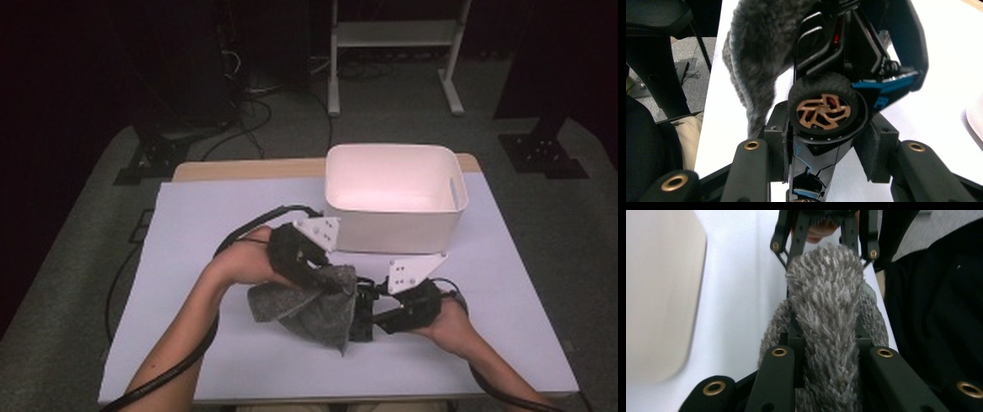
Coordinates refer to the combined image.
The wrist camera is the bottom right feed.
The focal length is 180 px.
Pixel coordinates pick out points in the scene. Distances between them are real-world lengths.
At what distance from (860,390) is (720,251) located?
0.308 metres

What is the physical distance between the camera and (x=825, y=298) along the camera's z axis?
0.262 feet

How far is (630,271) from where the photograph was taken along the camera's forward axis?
0.153m

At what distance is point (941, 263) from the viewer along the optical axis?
0.350 m

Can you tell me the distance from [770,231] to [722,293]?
0.438 ft

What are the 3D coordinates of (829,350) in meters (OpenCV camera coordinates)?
(0.010, 0.016, 0.074)

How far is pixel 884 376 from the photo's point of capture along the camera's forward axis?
2.35 inches

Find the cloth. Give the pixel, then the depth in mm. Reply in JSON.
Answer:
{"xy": [828, 319], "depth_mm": 78}

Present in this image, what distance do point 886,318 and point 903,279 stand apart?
0.160 metres

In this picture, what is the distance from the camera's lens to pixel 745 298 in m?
0.273

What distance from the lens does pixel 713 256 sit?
0.978ft

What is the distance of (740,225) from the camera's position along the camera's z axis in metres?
0.319

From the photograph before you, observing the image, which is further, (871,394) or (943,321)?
(943,321)

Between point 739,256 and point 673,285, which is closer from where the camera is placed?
point 673,285

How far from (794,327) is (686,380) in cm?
22.1

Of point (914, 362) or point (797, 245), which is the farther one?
point (914, 362)

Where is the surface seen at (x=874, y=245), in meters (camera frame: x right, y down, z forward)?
(0.059, -0.056, 0.153)

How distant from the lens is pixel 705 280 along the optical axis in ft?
0.928
